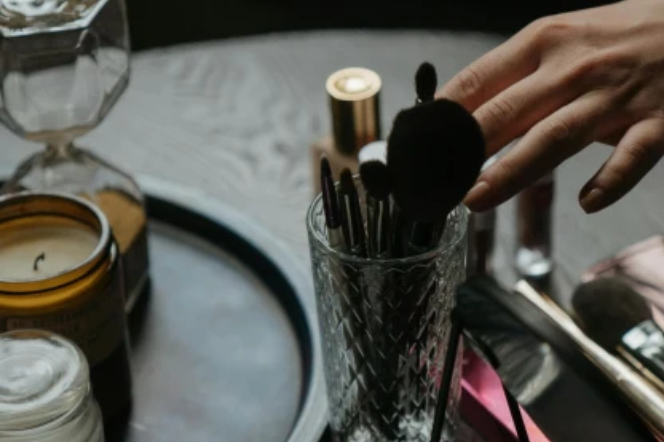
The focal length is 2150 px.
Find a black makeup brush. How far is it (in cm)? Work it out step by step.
Position in the image: (433, 160)
Opposite edges: (420, 224), (444, 99)
Size in the image = sqrt((444 - 420)^2 + (224 - 99)^2) = 127 px
True size: about 5.2 cm
Depth = focal length * true size / size in the image = 2150 * 5.2 / 127 = 88.0 cm
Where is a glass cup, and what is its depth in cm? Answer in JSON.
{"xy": [387, 356], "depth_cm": 100.2}
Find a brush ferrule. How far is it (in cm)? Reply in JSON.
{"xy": [661, 361], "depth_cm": 104.7}
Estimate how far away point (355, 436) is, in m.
1.04
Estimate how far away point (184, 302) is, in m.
1.17
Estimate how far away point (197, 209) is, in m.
1.22
